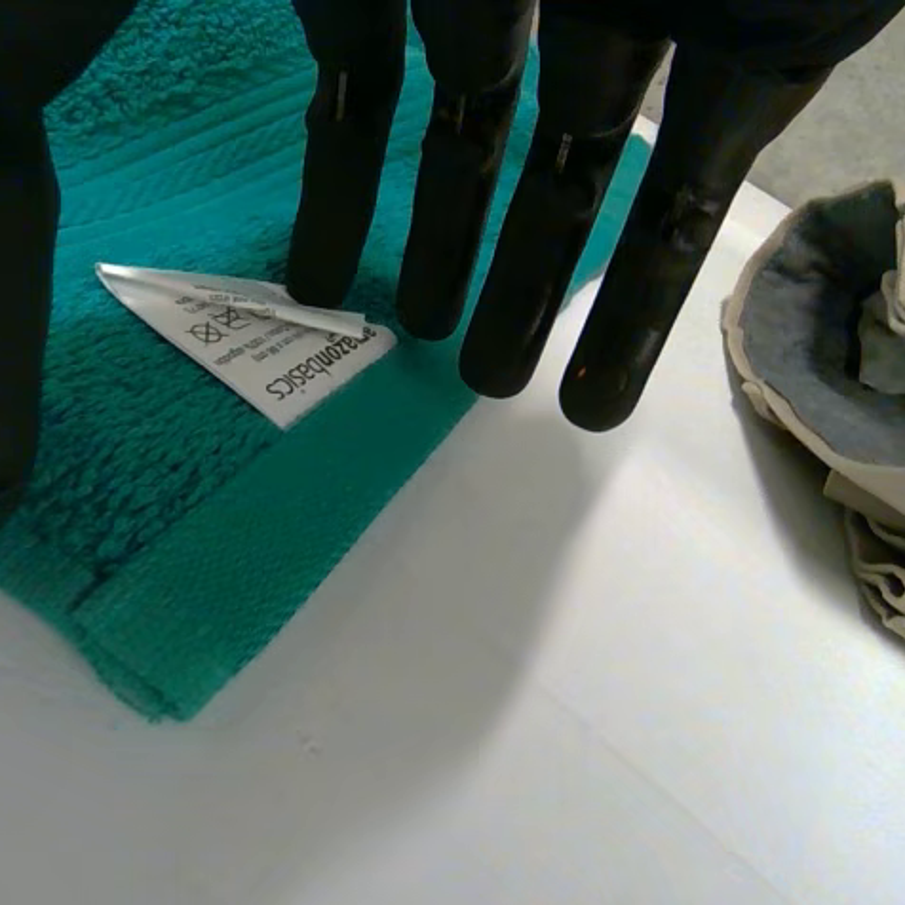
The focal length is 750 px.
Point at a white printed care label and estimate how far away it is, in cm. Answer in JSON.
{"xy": [284, 352], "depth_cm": 14.3}
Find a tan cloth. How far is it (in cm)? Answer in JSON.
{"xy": [904, 504], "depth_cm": 14.5}
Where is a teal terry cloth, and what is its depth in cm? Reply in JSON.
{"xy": [177, 527], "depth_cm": 10.7}
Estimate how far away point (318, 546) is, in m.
0.12
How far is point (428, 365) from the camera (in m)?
0.16
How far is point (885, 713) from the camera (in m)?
0.14
